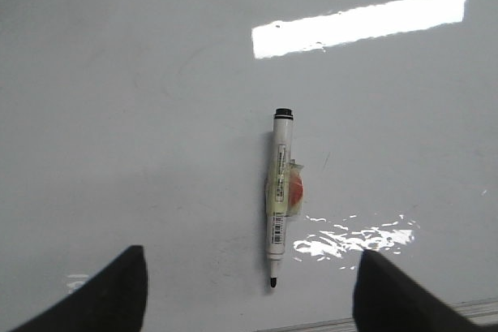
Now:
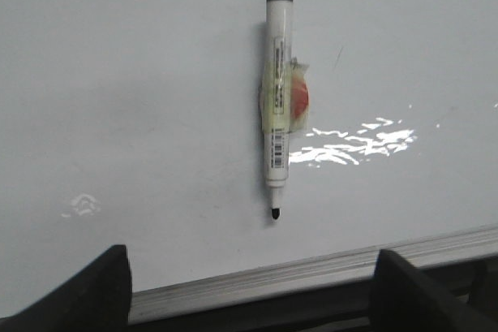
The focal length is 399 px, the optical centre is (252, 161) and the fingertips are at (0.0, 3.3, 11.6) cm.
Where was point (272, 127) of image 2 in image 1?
[274, 211]
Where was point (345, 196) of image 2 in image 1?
[330, 272]
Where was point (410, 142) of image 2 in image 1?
[383, 231]
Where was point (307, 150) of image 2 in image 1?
[300, 232]
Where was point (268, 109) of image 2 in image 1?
[271, 197]
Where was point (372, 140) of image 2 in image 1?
[352, 227]
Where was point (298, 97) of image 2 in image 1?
[295, 189]
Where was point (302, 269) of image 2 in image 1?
out of view
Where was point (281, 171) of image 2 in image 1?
[280, 247]
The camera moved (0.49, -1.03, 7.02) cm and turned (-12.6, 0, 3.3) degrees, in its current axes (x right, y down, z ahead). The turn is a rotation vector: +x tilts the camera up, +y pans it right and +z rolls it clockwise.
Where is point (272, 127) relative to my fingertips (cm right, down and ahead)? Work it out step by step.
In image 1: (274, 211)
Lens distortion: small
With the camera's turn undone = (274, 211) rotated by (12.6, 0, -3.3) degrees = (274, 122)
Shift in y = 122 - 127 = -5 px, too small to triangulate
Depth by eye ~ 23.4 cm
Right of the camera = (x - centre x) * depth / focal length = (272 - 252) * 23.4 / 399 = 1.2 cm
Down from the camera = (y - centre y) * depth / focal length = (127 - 161) * 23.4 / 399 = -2.0 cm
From the fingertips = (right, down, depth) - fingertips = (1.2, -2.0, 23.4) - (0.0, 3.3, 11.6) = (1.2, -5.3, 11.8) cm
Between the fingers? no
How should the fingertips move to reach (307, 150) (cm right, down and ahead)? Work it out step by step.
In image 1: (300, 232)
Lens distortion: small
With the camera's turn undone = (300, 232) rotated by (12.6, 0, -3.3) degrees = (301, 141)
Shift in y = 141 - 150 = -9 px, too small to triangulate
Depth by eye ~ 25.8 cm
Right of the camera = (x - centre x) * depth / focal length = (307 - 252) * 25.8 / 399 = 3.6 cm
Down from the camera = (y - centre y) * depth / focal length = (150 - 161) * 25.8 / 399 = -0.7 cm
From the fingertips = (right, down, depth) - fingertips = (3.6, -0.7, 25.8) - (0.0, 3.3, 11.6) = (3.6, -4.0, 14.2) cm
Between the fingers? no
